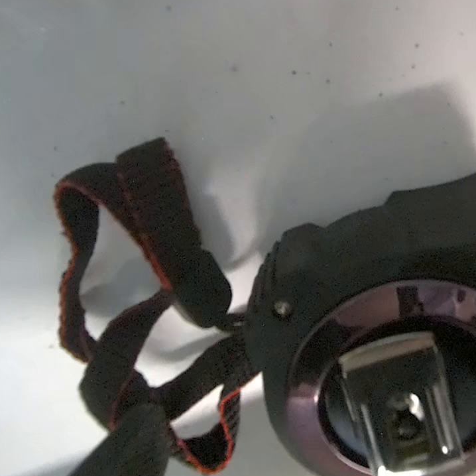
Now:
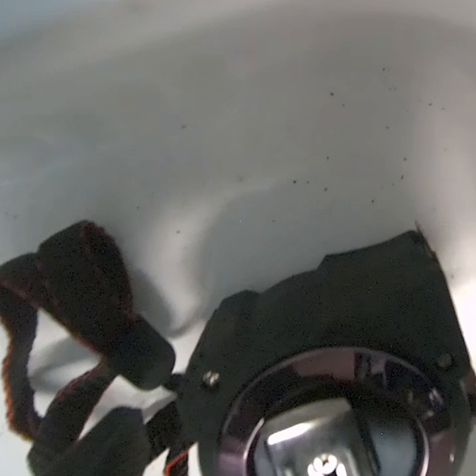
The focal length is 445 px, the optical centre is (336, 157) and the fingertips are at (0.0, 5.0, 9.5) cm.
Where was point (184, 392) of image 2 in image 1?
[252, 321]
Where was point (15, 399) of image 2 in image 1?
[67, 316]
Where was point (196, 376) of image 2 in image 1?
[266, 305]
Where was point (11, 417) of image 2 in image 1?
[63, 334]
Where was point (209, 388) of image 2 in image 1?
[280, 317]
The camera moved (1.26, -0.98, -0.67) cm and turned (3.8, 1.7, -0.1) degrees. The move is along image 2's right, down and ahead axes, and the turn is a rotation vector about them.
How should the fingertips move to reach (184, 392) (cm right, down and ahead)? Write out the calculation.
In image 1: (252, 321)
Lens distortion: small
With the camera's turn undone = (252, 321) rotated by (-3.8, -1.7, 0.1) degrees = (235, 356)
Disparity in x = 235 − 184 = 51 px
Pixels from centre = 235 − 336 = -101 px
Depth = (focal length × move right − pixels from centre × move ahead) ÷ disparity = (445 × 1.26 − (-101) × (-0.67)) ÷ 51 = (560.7 − 67.67) ÷ 51 = 493.03 ÷ 51 = 9.7 cm
Right of the camera ≈ -3.3 cm
Down from the camera ≈ 4.7 cm
From the fingertips = (right, down, depth) − fingertips = (-3.3, 4.7, 9.7) − (0.0, 5.0, 9.5) = (-3.3, -0.3, 0.2) cm
Between the fingers? maybe
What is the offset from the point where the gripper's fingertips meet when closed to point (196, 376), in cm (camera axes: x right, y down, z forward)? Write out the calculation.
In image 1: (266, 305)
Lens distortion: small
With the camera's turn undone = (266, 305) rotated by (-3.8, -1.7, 0.1) degrees = (250, 339)
Disparity in x = 250 − 196 = 54 px
Pixels from centre = 250 − 336 = -86 px
Depth = (focal length × move right − pixels from centre × move ahead) ÷ disparity = (445 × 1.26 − (-86) × (-0.67)) ÷ 54 = (560.7 − 57.62) ÷ 54 = 503.08 ÷ 54 = 9.3 cm
Right of the camera ≈ -2.9 cm
Down from the camera ≈ 4.3 cm
From the fingertips = (right, down, depth) − fingertips = (-2.9, 4.3, 9.3) − (0.0, 5.0, 9.5) = (-2.9, -0.7, -0.2) cm
Between the fingers? maybe
